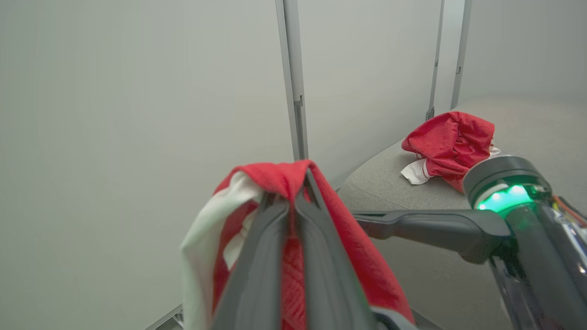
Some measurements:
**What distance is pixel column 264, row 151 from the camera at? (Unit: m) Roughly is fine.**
Somewhere near 0.69 meters.

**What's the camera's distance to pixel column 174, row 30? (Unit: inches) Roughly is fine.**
Close to 18 inches.

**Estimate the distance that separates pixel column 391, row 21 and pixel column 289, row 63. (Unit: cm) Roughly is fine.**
They're about 59 centimeters apart.

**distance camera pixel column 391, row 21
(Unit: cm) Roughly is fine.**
It's roughly 96 centimeters from the lens.

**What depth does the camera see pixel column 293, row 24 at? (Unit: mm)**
Close to 642 millimeters.

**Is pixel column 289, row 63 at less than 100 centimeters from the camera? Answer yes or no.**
yes

